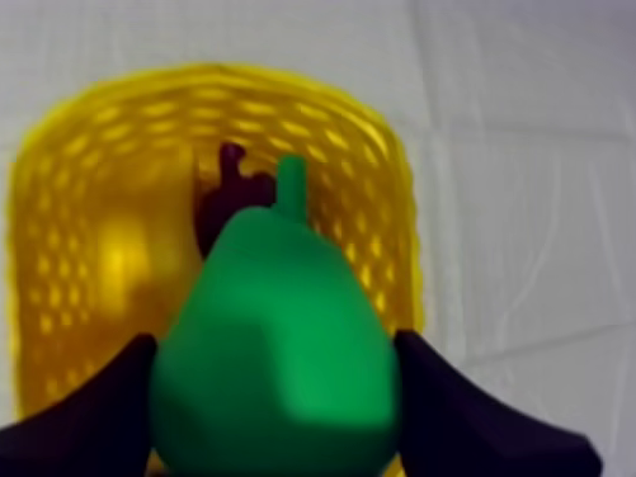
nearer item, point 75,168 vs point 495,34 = point 75,168
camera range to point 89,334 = 0.230 m
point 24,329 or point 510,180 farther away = point 510,180
